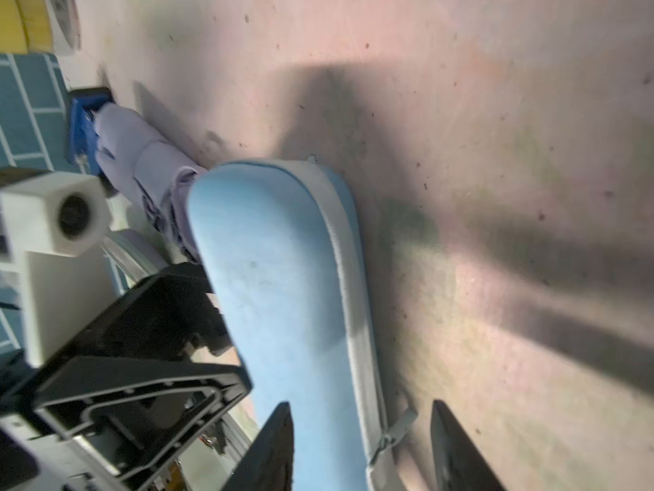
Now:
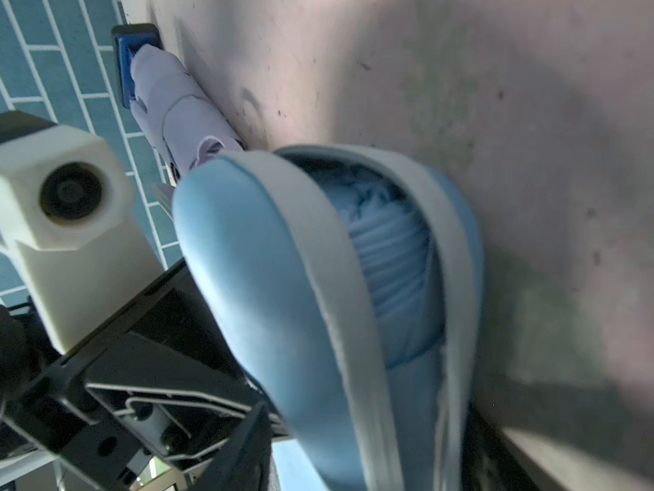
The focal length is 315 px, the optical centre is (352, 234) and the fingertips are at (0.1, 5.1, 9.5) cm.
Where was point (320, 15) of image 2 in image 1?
[269, 79]
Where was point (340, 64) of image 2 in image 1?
[285, 106]
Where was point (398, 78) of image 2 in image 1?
[321, 111]
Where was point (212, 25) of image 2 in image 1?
[176, 87]
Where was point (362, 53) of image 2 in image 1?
[299, 100]
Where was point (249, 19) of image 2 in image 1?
[213, 82]
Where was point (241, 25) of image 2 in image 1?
[205, 86]
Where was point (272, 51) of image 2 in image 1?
[234, 103]
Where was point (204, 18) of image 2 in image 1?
[167, 81]
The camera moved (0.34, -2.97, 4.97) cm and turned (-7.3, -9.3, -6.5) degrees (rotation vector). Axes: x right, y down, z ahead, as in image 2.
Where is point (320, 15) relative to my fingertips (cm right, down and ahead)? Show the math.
In image 1: (269, 79)
Lens distortion: small, but non-square pixels can throw off triangulation
Depth: about 9.8 cm
Right of the camera: about -1.0 cm
Down from the camera: about -6.3 cm
From the fingertips = (right, down, depth) - fingertips = (-1.0, -6.3, 9.8) - (0.1, 5.1, 9.5) = (-1.1, -11.4, 0.3) cm
Is that point where the fingertips would close? no
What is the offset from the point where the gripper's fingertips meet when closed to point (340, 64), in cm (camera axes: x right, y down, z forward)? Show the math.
In image 1: (285, 106)
Lens distortion: small
Corrected for the turn = (285, 106) rotated by (7.3, 9.3, 6.5) degrees = (352, 55)
Parallax in x = 352 - 340 = 12 px
Pixels from centre = 352 - 352 = 0 px
Depth = (focal length * move right - pixels from centre * move ahead) / parallax = (315 * 0.34 - 0 * 4.97) / 12 = (107.1 - 0) / 12 = 107.1 / 12 = 8.9 cm
Right of the camera: about -0.4 cm
Down from the camera: about -4.5 cm
From the fingertips = (right, down, depth) - fingertips = (-0.4, -4.5, 8.9) - (0.1, 5.1, 9.5) = (-0.5, -9.6, -0.6) cm
Is that point where the fingertips would close? no
